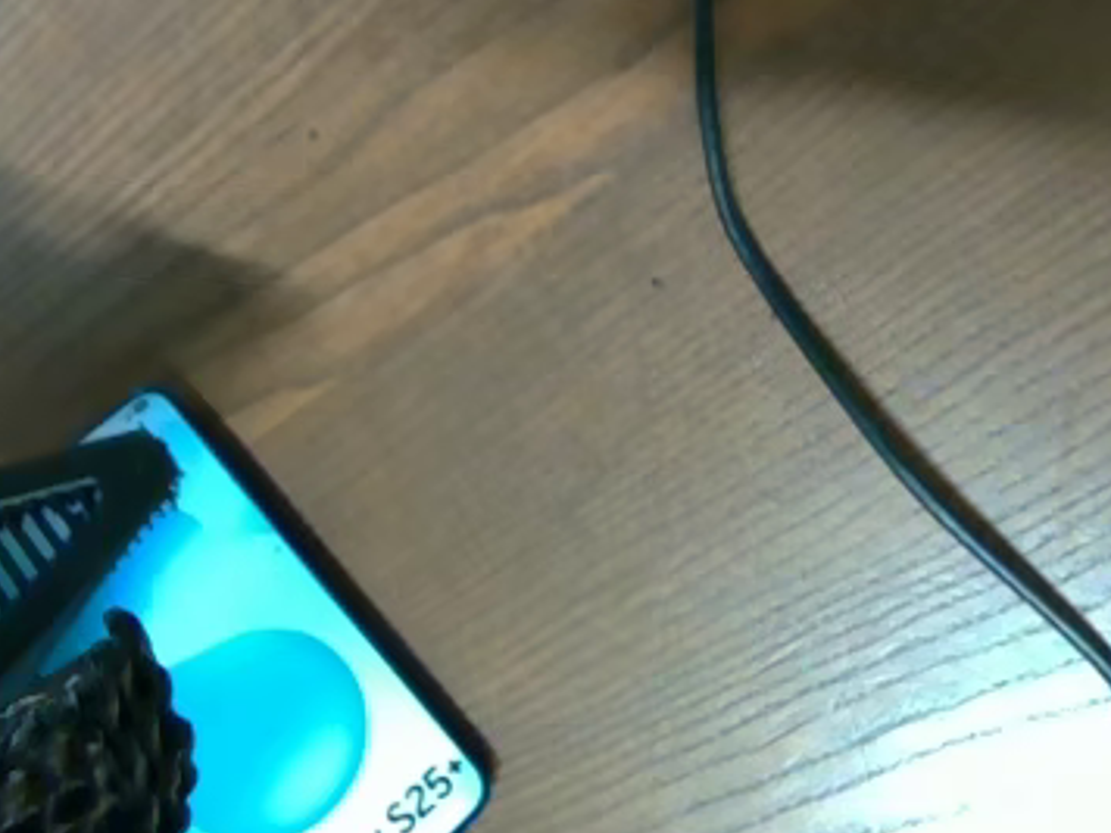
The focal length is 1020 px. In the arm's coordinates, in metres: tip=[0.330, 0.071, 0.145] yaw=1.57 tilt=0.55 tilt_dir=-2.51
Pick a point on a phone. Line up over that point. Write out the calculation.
Phone: at (344, 759)
Spot straight below the gripper: (868, 486)
Gap right in the picture ≈ -0.141 m
Gap up in the picture ≈ -0.083 m
Picture right, in the arm's axes = (cos(yaw), sin(yaw)) = (cos(1.57), sin(1.57)) = (0.001, 1.000)
Picture up, in the arm's axes = (-sin(yaw), cos(yaw)) = (-1.000, 0.001)
Move = gap right * picture right + gap up * picture up = -0.141 * (0.001, 1.000) + (-0.083) * (-1.000, 0.001) = (0.083, -0.141) m
Goal = tip + move = (0.330, 0.071) + (0.083, -0.141) = (0.413, -0.070) m
Length of the move = sqrt(0.083^2 + (-0.141)^2) = 0.164 m
Lined up before moving (within 0.02 m)? 0.164 >= 0.02, so no
